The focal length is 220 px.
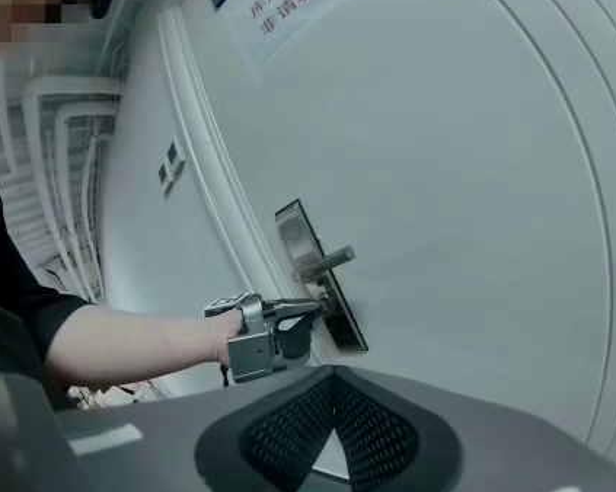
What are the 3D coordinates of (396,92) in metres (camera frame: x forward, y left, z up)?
(0.268, -0.120, 0.225)

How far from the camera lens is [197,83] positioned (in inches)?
19.94

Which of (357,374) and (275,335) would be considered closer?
(357,374)

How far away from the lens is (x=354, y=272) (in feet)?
1.282

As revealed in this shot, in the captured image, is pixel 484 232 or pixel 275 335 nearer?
pixel 484 232

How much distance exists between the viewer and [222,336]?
0.298 meters

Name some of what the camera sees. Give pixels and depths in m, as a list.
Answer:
- lock plate (300, 233): 0.427 m

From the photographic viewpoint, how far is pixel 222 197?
52.2 centimetres

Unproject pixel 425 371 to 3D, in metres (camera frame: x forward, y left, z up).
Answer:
(0.352, -0.225, -0.249)

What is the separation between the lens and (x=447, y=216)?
0.273 meters

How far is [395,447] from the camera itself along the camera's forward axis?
2.18 inches

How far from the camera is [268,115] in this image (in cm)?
40.8

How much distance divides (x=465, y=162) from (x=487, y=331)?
268 mm

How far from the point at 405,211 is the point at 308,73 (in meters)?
0.294

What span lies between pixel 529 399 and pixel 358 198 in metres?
0.503

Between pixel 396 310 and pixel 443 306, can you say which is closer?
pixel 443 306

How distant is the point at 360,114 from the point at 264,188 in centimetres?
24.3

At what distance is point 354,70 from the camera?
0.291 m
